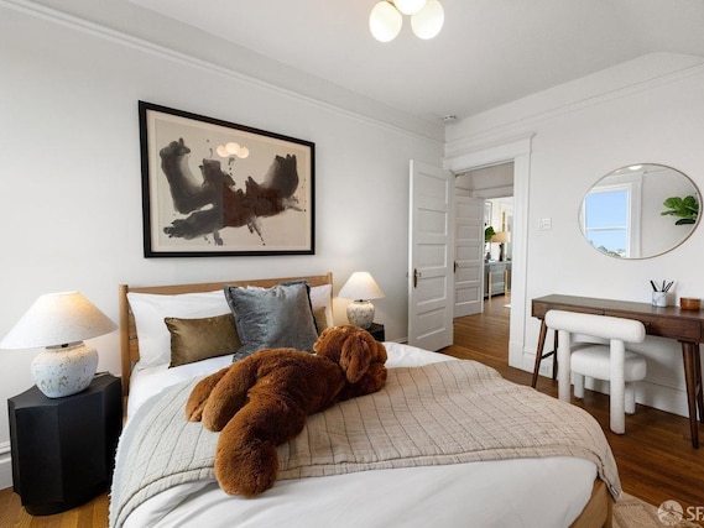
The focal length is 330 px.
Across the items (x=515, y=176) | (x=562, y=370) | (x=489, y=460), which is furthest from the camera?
(x=515, y=176)

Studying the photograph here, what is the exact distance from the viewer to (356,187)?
313cm

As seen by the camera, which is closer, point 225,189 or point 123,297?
point 123,297

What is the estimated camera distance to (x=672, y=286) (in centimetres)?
233

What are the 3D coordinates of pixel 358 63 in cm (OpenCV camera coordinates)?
(6, -159, 259)

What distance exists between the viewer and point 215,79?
2.33 meters

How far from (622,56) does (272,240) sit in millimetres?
3037

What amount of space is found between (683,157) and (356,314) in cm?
270

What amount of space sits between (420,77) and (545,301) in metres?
2.15

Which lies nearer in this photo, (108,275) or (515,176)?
(108,275)

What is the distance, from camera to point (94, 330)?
62.8 inches

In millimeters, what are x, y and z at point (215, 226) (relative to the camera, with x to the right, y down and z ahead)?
(-941, -260, 2327)

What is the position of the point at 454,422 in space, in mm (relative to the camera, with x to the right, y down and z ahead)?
(355, 543, 1110)

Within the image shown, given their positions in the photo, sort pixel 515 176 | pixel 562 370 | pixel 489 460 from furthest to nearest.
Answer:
pixel 515 176 → pixel 562 370 → pixel 489 460

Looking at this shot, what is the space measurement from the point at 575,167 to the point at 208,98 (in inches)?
119

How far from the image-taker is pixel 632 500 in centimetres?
155

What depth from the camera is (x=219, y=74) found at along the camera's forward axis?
2339 mm

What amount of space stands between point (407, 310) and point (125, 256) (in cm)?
259

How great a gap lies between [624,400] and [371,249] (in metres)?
2.28

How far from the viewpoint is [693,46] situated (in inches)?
81.1

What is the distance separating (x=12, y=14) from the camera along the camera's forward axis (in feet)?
5.68

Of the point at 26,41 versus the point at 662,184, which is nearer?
the point at 26,41

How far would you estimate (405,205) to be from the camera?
140 inches
